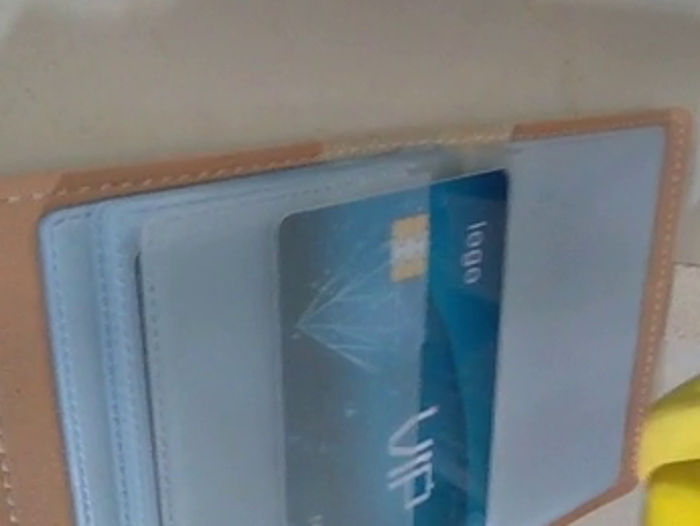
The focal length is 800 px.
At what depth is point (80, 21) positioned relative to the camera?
11.0 centimetres

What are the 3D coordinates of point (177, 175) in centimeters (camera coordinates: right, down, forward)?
(-2.6, -1.3, 12.1)

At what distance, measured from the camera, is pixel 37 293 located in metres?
0.111

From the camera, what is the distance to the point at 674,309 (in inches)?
8.15

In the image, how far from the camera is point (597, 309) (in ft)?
0.591

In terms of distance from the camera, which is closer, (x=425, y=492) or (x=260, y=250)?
(x=260, y=250)

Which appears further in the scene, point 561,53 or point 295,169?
point 561,53

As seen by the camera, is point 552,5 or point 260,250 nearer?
point 260,250

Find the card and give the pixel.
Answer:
(400, 384)

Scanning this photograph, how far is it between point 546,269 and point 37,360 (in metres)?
0.100

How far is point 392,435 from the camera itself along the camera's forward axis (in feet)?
0.478

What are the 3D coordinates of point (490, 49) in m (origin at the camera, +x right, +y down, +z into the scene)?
(0.027, -0.041, 0.154)

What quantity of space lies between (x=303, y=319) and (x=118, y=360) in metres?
0.029

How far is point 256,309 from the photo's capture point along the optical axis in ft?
0.401

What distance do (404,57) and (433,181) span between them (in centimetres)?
2.3

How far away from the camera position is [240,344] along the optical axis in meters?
0.122

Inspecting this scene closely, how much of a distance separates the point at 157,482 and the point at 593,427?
0.370ft

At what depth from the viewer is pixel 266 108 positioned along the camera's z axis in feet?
0.426
